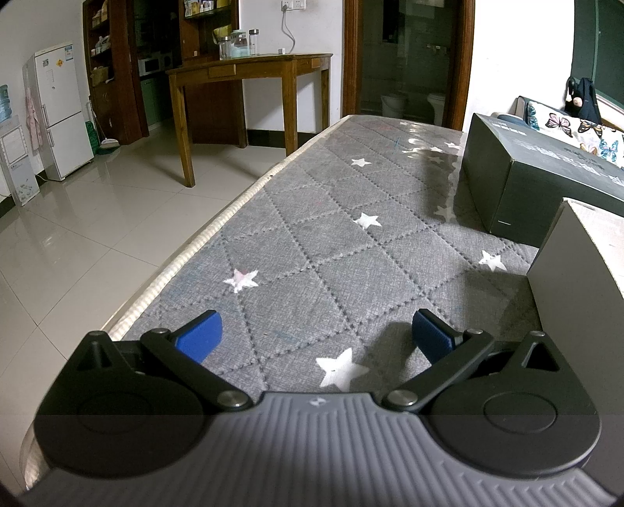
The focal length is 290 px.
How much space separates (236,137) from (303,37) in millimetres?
992

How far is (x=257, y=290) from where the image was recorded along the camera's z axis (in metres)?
0.17

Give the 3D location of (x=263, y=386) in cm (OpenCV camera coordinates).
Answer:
(-2.6, 6.7, 12.5)

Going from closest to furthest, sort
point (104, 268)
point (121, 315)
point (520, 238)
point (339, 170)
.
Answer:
point (121, 315) < point (520, 238) < point (339, 170) < point (104, 268)

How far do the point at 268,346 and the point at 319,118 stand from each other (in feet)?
6.92

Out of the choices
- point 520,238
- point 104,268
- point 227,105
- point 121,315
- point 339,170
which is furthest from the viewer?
point 227,105

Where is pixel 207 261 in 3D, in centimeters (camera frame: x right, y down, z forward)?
(-7.8, 1.2, 19.5)

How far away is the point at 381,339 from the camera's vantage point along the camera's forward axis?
146 mm

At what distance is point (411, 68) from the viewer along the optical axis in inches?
106.95

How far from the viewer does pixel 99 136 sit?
2.62m

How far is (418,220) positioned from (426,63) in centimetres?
328.4

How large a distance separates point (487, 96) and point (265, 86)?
1.59 m

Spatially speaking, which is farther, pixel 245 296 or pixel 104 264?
pixel 104 264

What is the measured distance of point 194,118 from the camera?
7.471ft

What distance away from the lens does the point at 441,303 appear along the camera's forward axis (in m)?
0.16

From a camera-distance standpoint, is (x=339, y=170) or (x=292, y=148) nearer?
(x=339, y=170)

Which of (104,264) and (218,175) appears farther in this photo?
(218,175)

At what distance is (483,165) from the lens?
25.3 cm

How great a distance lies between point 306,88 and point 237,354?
2.11 meters

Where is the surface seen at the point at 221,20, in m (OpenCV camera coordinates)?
(-0.827, -1.924, 1.851)

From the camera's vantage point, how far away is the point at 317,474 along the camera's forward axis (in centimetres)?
3.7

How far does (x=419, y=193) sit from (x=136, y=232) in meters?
1.50

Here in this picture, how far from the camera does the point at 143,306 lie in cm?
16.0
